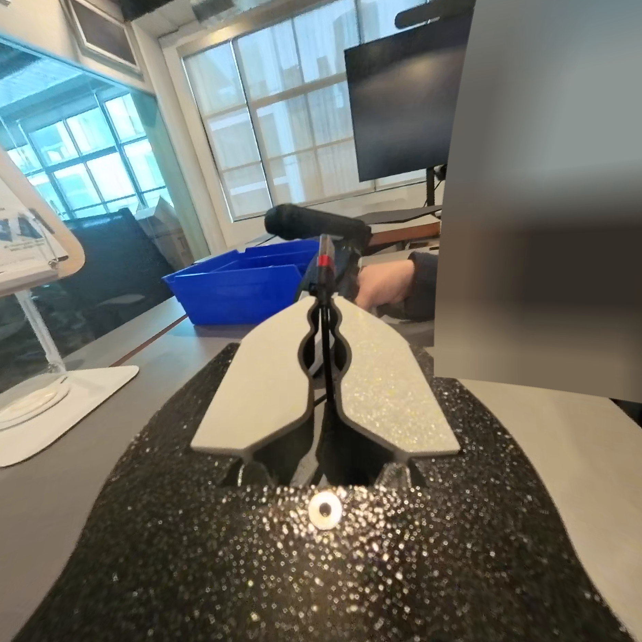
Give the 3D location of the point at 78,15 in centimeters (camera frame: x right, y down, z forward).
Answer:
(-227.3, -286.0, 257.2)

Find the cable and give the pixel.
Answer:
(325, 341)

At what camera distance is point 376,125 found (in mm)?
2340

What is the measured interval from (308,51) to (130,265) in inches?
147.96

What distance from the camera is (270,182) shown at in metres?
4.06

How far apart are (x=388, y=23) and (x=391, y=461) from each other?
461.7 centimetres

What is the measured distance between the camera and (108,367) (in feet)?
1.42

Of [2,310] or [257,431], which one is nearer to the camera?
[257,431]

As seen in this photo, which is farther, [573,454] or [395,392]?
[573,454]

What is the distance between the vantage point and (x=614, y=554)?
13.3 centimetres

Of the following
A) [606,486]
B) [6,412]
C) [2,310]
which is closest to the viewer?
[606,486]

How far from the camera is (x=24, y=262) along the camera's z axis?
363 millimetres

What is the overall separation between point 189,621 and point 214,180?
4.84 m

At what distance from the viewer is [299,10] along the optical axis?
3.13 metres

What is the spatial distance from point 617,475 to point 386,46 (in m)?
2.98

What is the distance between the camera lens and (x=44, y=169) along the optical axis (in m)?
4.02

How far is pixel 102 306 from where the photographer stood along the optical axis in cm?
86.1

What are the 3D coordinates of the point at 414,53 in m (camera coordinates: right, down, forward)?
(0.726, -2.068, 2.116)
